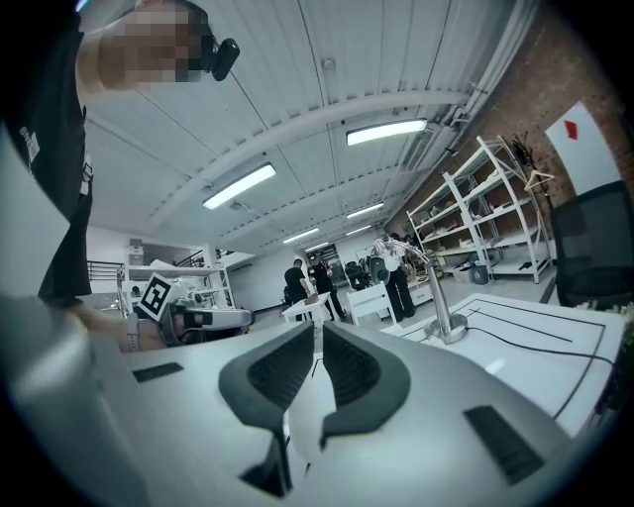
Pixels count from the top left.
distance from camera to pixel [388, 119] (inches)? 65.8 in
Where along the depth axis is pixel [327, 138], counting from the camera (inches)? 73.4 in
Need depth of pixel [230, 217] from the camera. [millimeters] 3001 mm
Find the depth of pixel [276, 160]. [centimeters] 200.5 cm
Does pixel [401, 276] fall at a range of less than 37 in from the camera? no
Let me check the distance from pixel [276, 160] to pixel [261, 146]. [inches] 21.1 in
